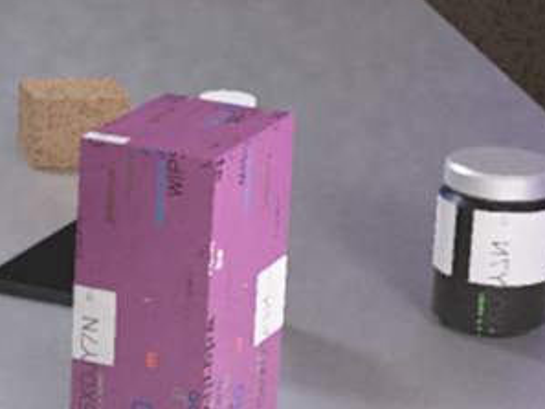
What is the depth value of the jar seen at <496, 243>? 1.46 meters
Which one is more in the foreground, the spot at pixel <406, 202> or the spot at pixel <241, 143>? The spot at pixel <241, 143>
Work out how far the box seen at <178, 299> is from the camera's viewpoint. 1.20 meters
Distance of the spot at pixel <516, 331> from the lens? 1.48 meters
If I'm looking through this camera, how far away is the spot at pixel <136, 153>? 1.19 meters
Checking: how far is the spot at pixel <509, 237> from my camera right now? 1.46 meters
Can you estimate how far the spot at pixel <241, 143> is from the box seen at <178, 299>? 0.08 meters
